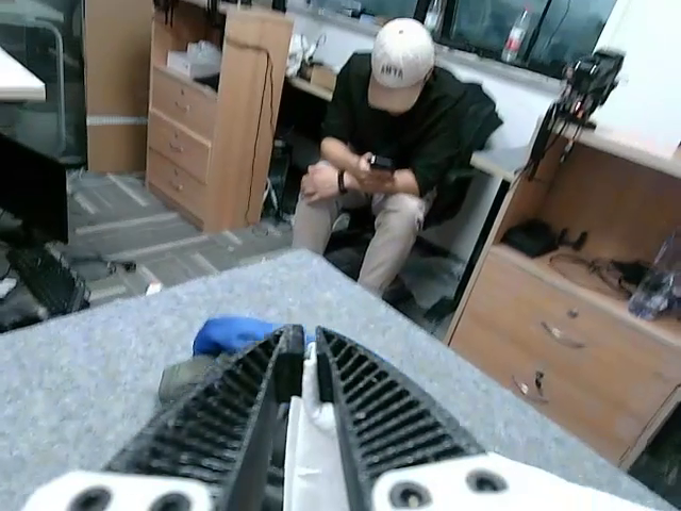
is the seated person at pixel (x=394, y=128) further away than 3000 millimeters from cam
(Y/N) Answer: N
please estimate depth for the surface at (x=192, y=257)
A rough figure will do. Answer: Approximately 205 centimeters
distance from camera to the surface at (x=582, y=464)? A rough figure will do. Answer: Approximately 55 centimeters
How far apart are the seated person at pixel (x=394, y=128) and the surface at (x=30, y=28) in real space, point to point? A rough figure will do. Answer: Approximately 175 centimeters
